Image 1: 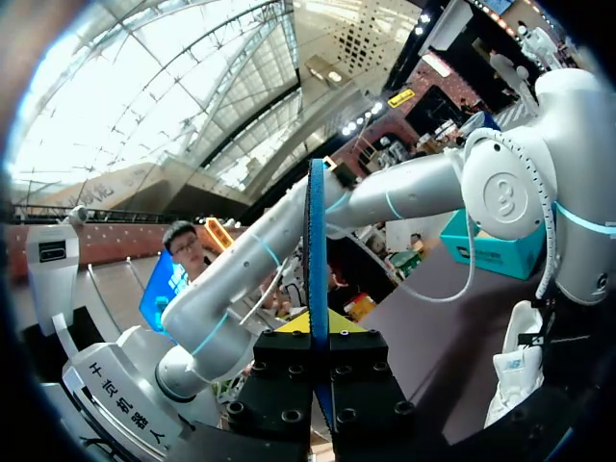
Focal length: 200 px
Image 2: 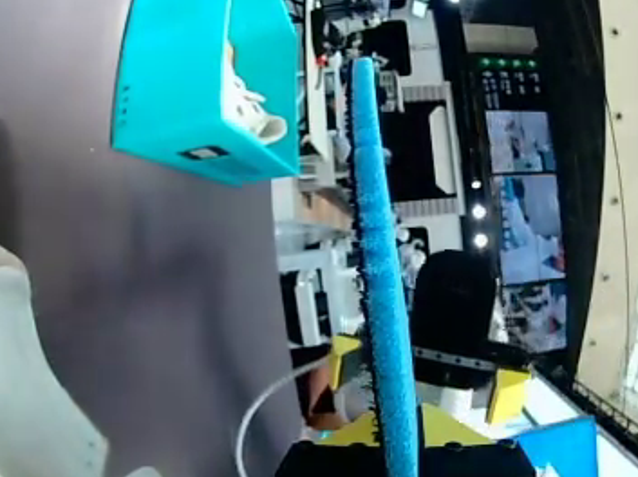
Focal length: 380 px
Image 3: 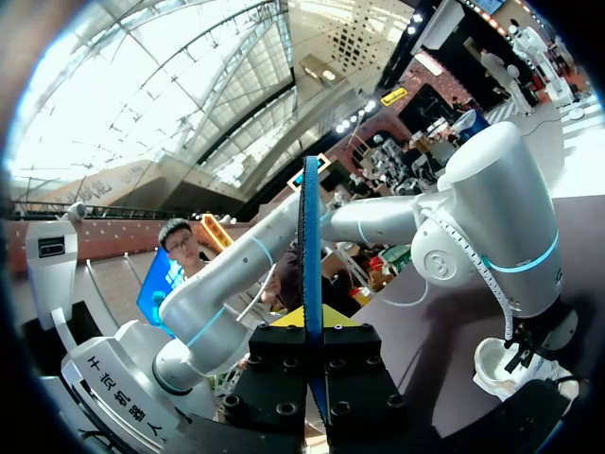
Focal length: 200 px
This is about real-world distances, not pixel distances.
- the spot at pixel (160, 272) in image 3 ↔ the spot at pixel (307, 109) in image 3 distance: 6.49 meters.
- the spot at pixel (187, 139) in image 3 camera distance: 3.97 meters.
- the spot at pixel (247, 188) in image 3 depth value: 7.00 meters.
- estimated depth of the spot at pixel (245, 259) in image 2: 0.78 meters.
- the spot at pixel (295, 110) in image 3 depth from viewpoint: 5.88 meters.
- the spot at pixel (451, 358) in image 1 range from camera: 0.37 meters.
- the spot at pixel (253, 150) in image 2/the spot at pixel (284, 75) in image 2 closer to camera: The spot at pixel (253, 150) in image 2.
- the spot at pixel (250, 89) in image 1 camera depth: 4.13 meters.
